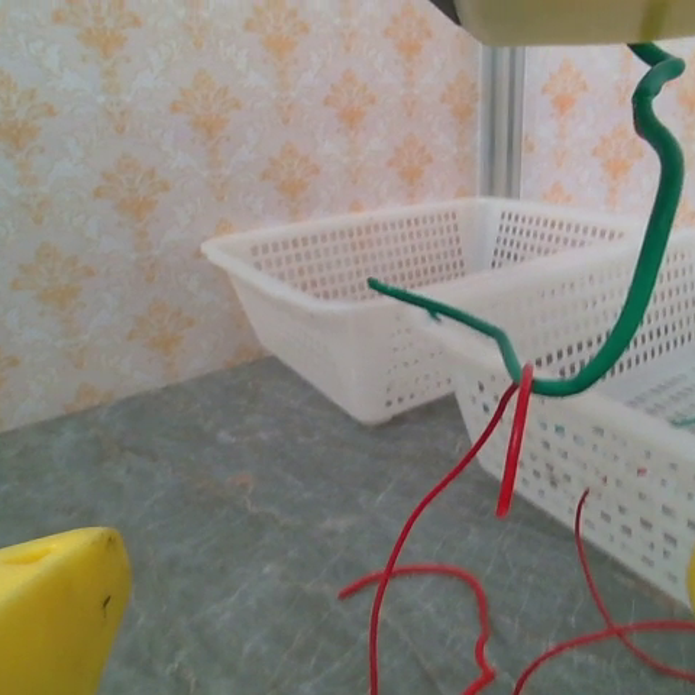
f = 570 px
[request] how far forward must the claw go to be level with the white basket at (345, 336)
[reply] ~0.236 m
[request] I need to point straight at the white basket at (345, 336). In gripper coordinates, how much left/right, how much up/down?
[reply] left 0.037 m / down 0.072 m
